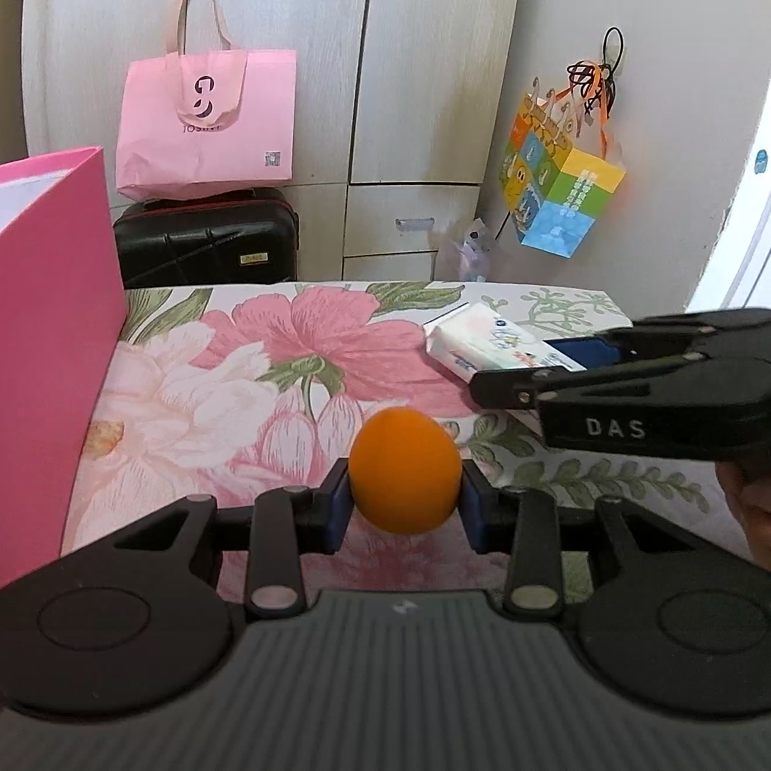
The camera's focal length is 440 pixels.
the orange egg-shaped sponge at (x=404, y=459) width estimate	3 centimeters.
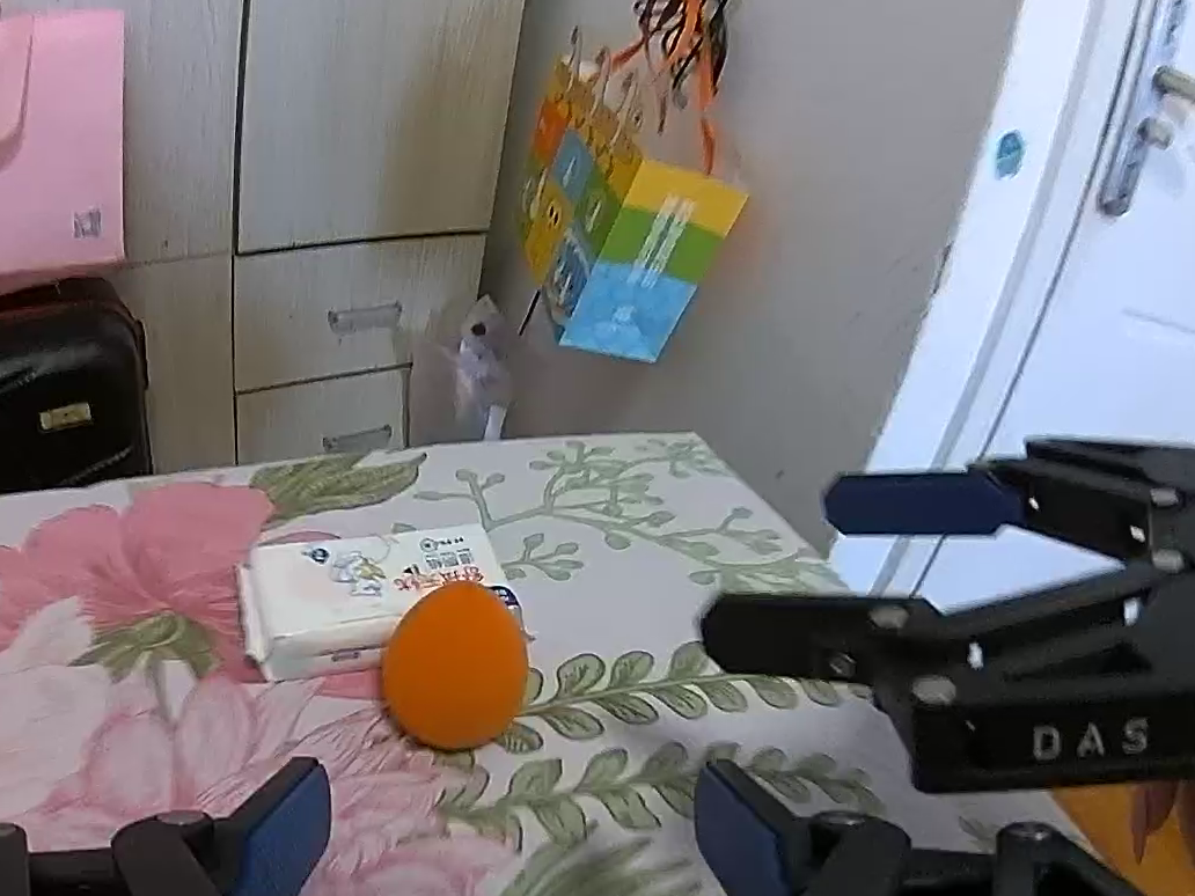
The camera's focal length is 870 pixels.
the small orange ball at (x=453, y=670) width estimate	4 centimeters.
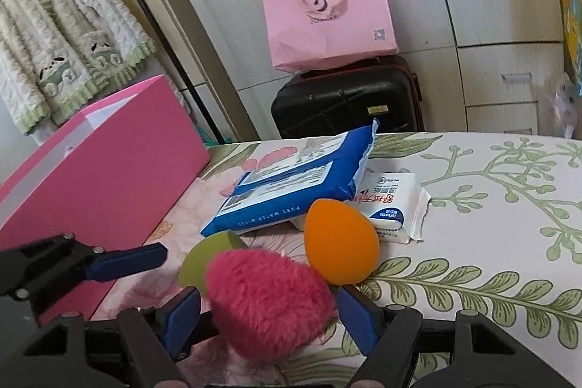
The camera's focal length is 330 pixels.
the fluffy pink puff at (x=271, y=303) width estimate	6 centimeters.
